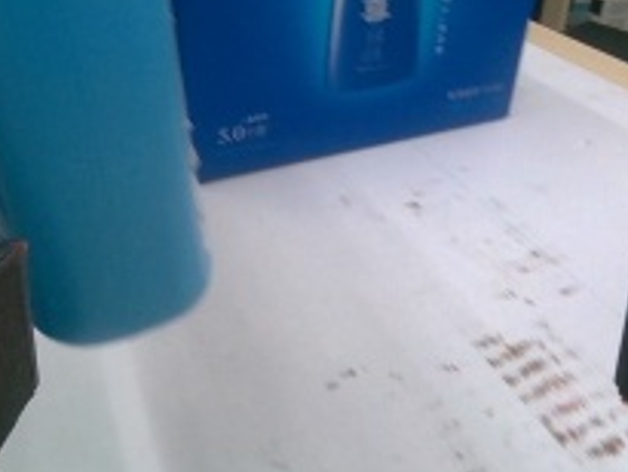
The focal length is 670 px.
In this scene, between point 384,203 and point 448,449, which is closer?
point 448,449

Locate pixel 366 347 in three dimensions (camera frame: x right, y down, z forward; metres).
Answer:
(0.024, 0.052, 0.315)

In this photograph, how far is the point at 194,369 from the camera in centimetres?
30.5

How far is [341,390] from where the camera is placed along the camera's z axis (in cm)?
29.3

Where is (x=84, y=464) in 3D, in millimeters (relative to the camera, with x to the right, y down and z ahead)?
(-93, 92, 263)

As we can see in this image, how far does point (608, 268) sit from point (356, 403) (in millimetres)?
164

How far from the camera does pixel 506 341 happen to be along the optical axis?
317 millimetres

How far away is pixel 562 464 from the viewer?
0.864ft

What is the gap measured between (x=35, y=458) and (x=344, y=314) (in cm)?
15.5

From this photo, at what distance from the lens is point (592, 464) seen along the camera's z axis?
263 millimetres

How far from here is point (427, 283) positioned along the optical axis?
35.2 centimetres

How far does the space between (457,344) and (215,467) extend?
12.5 centimetres

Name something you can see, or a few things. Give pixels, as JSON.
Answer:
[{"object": "blue box", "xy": [353, 19]}]

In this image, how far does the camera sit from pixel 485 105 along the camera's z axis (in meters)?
0.491

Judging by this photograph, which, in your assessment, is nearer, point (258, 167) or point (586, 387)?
point (586, 387)

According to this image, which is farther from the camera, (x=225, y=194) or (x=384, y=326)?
(x=225, y=194)

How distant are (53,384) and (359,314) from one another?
0.149m

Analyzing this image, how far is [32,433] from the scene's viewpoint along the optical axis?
0.906ft
